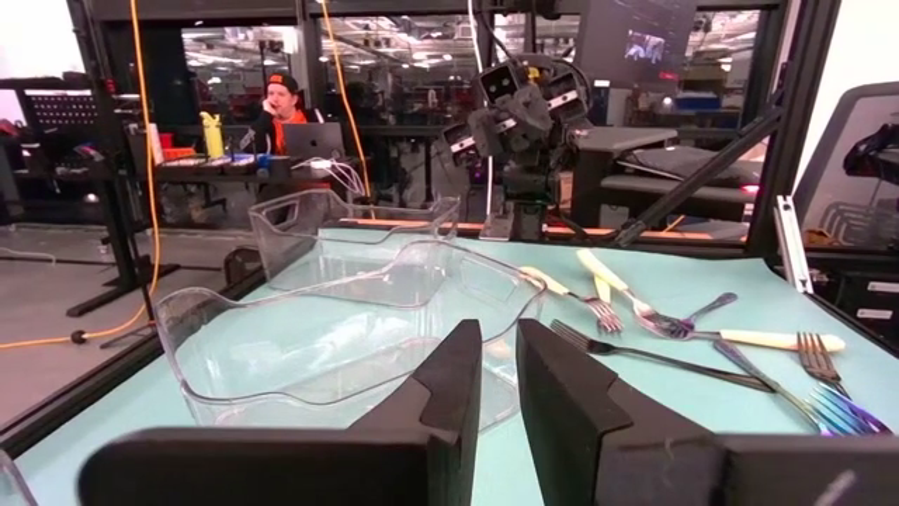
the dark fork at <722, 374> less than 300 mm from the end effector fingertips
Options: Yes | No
No
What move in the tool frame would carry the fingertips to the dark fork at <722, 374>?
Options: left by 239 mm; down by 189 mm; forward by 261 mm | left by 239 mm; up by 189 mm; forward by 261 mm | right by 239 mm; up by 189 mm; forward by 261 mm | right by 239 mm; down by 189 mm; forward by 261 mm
right by 239 mm; down by 189 mm; forward by 261 mm
